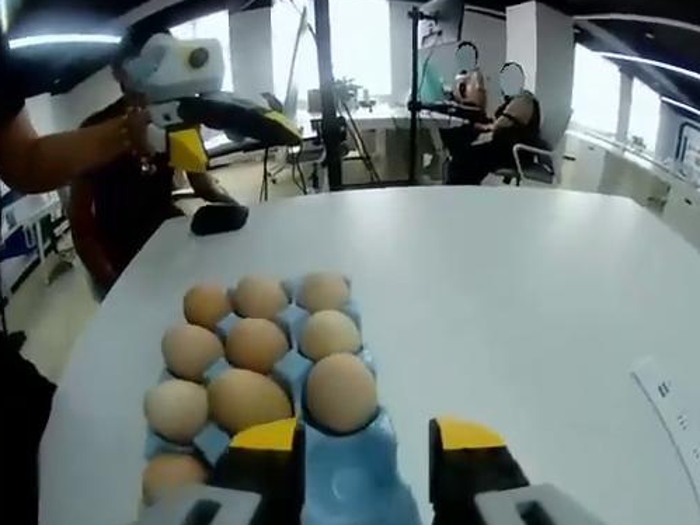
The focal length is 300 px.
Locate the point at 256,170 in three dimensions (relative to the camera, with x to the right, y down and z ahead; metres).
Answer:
(-1.240, -1.217, 3.626)

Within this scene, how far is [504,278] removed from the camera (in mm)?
287

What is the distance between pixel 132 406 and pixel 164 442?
0.09 metres

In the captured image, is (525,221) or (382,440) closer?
(382,440)

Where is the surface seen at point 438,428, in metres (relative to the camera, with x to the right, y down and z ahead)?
(0.031, 0.060, 0.091)

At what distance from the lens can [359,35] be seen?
3.09 metres

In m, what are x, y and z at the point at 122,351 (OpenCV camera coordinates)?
(-0.233, 0.084, 0.224)

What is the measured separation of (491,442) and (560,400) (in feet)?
0.47

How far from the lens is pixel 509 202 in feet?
1.54

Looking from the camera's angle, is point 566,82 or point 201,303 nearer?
point 201,303

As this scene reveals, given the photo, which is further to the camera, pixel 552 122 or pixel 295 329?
pixel 552 122

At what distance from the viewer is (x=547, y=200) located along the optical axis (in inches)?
19.30

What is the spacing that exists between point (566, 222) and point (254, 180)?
328.0 centimetres

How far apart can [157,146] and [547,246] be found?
0.47 m

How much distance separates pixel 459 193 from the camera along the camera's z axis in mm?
506

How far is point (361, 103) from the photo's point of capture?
271.3cm

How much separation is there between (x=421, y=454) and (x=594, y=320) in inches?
8.86

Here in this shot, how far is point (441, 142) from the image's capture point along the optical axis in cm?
190.0

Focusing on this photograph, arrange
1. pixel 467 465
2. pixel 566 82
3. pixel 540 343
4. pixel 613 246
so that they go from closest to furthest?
pixel 467 465, pixel 540 343, pixel 613 246, pixel 566 82

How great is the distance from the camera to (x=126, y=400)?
177 mm

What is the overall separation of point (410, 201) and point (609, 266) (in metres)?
0.33

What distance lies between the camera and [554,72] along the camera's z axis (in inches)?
104.12

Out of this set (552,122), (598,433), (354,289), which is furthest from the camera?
(552,122)
